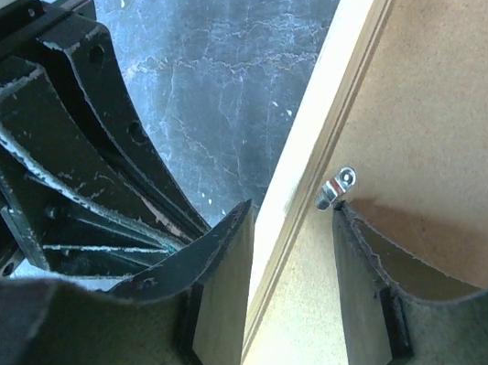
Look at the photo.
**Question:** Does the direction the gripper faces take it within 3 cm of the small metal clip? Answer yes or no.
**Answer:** Yes.

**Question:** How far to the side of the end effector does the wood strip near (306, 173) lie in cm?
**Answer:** Right: 0.5 cm.

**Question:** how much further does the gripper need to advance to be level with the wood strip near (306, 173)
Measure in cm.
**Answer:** ~1.5 cm.

